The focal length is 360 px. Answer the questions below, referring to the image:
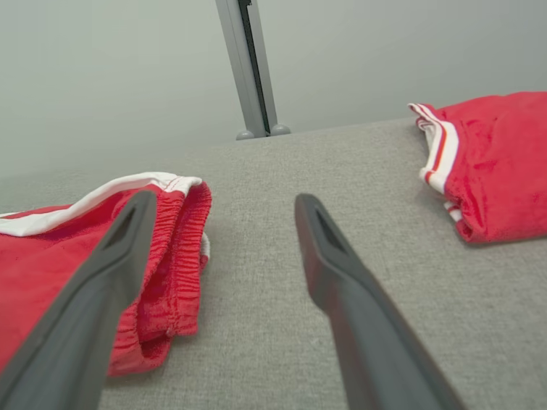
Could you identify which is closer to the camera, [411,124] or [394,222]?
[394,222]

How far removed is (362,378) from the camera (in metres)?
0.066

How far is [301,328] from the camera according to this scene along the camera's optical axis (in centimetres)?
19.4

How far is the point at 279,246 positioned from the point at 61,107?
681 millimetres

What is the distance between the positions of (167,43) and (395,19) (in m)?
0.387

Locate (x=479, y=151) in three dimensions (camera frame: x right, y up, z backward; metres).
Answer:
(0.140, 0.037, -0.257)

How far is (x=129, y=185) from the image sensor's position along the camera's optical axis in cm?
23.6

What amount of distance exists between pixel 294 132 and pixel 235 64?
0.569 ft

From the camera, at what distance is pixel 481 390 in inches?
6.41

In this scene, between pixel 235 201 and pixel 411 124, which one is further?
pixel 411 124

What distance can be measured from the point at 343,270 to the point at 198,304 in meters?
0.152

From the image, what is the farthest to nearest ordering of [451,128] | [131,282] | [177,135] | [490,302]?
1. [177,135]
2. [451,128]
3. [490,302]
4. [131,282]

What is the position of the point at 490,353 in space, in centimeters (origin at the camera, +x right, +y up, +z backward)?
(9.8, -6.7, -17.4)

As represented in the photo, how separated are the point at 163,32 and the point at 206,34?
79mm

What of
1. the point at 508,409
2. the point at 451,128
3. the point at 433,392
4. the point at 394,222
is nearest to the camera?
the point at 433,392

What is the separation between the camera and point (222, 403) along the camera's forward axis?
0.170m

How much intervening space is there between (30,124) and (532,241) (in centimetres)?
88.0

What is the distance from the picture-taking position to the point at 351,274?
0.081 metres

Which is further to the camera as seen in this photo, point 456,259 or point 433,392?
point 456,259

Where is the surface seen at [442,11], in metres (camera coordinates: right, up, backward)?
(0.262, 0.302, -0.561)

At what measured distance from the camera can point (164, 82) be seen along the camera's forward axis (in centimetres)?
64.5

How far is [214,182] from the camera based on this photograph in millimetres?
327

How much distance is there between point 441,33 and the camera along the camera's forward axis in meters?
0.580
